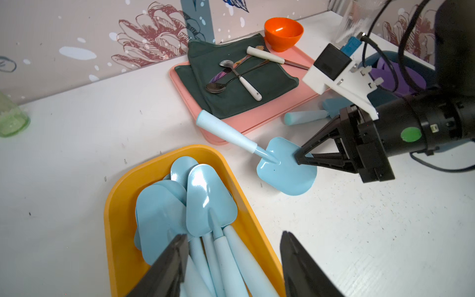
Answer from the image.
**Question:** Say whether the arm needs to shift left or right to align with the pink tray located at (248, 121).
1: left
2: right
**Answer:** 2

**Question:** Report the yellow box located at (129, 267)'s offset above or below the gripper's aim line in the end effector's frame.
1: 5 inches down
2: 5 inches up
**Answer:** 1

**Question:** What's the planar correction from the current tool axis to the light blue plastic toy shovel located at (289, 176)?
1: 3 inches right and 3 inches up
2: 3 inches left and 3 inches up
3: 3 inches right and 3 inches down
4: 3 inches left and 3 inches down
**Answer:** 3

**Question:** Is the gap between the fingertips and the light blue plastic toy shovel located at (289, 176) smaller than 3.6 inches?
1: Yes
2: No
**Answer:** 2

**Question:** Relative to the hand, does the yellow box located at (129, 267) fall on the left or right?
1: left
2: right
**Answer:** 1

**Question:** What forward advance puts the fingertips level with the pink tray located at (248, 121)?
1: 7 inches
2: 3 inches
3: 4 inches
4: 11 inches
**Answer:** 4

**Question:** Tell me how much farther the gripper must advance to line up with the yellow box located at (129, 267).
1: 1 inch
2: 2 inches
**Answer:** 2

